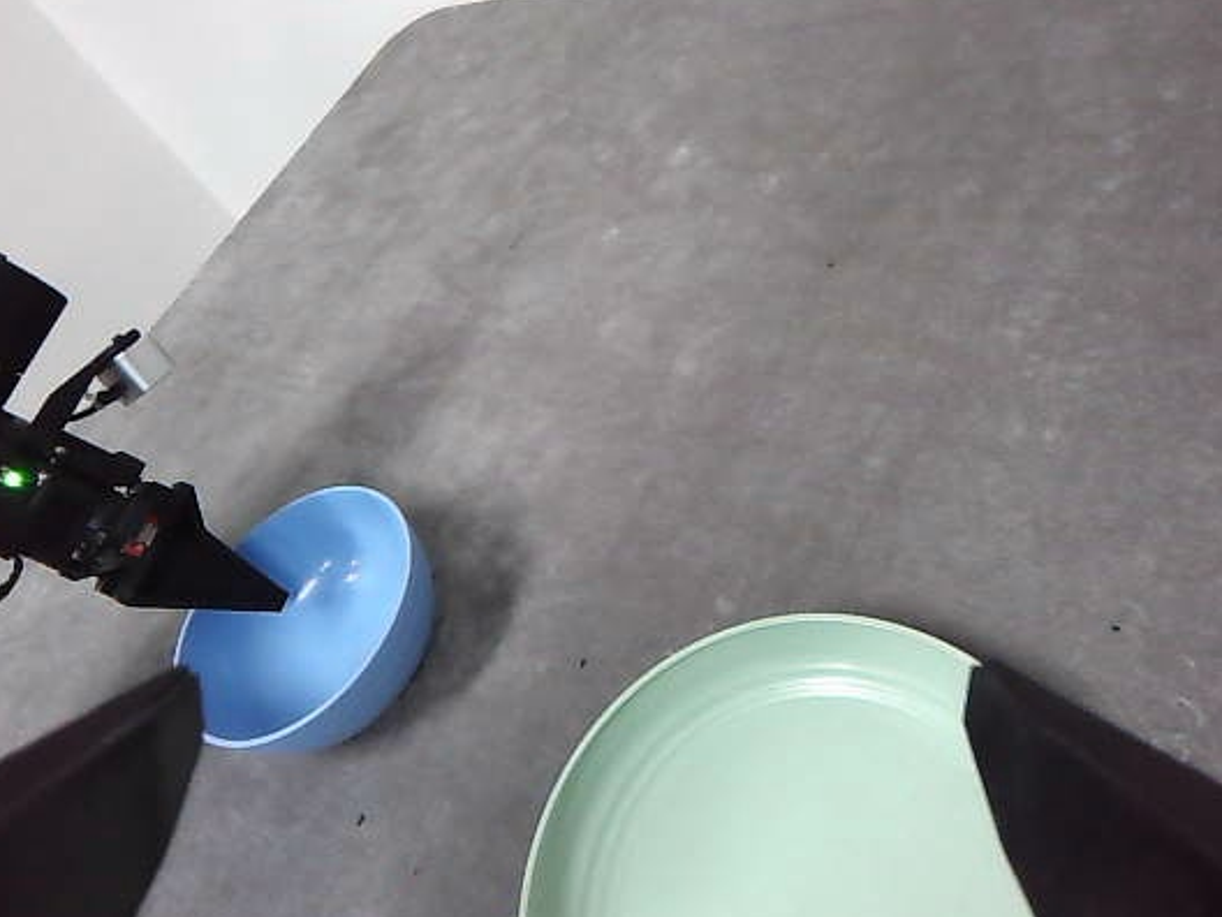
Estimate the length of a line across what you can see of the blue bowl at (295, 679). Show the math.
True size ≈ 12.8 cm
Edge pixels: (228, 747), (397, 509)
Apparent size = √((397 − 228)² + (747 − 509)²) = 292 px
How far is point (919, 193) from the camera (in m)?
0.536
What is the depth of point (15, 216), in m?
1.344
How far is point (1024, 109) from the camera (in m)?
0.536
